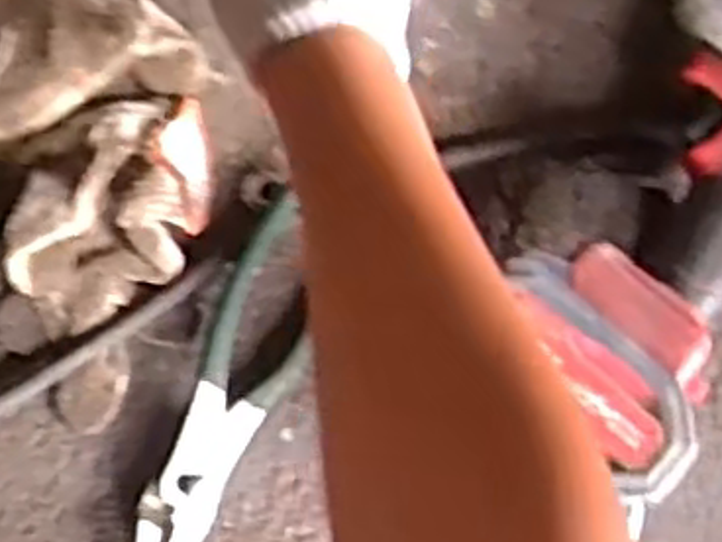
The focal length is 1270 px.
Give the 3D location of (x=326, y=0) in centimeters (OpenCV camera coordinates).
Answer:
(-1.4, -10.3, 49.5)

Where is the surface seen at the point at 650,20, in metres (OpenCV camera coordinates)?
(0.140, -0.122, 0.654)

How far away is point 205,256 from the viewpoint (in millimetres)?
597

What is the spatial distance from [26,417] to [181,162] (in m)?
0.139

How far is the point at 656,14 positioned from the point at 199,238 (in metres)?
0.252

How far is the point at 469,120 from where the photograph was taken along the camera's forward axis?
64.9cm

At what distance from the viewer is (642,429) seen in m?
0.558

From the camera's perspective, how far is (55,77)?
0.574m

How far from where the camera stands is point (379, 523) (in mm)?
400

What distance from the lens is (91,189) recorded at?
0.571 meters

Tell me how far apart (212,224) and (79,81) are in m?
0.091

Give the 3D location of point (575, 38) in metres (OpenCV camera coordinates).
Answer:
(0.106, -0.117, 0.666)

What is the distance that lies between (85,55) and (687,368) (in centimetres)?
30.6

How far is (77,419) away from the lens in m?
0.576

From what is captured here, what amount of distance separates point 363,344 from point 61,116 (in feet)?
0.749

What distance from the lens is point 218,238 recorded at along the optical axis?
599 millimetres

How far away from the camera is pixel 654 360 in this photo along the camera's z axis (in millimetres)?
563

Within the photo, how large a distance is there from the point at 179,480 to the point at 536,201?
0.230m
